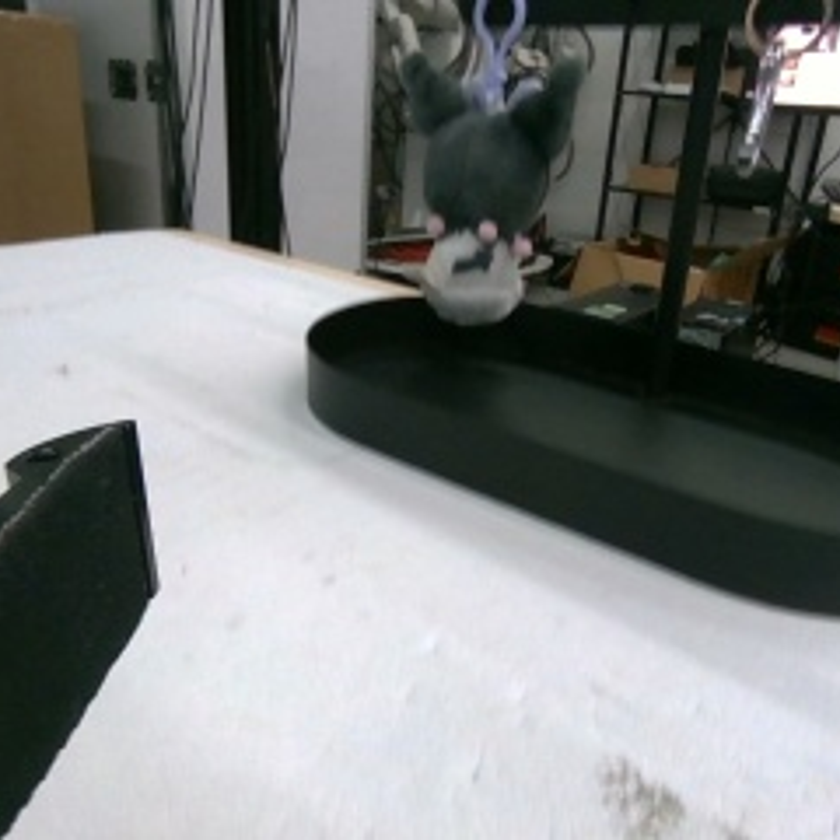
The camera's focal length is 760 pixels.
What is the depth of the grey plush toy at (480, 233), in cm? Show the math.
Real size: about 10.1 cm
Edge pixels: (475, 324), (489, 111)
Size in the image = sqrt((489 - 475)^2 + (324 - 111)^2) = 213 px
Distance from the camera = focal length * real size / size in the image = 760 * 10.1 / 213 = 36.0 cm
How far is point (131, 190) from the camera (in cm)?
216.1
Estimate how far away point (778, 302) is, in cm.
280.1
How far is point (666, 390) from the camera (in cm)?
38.4
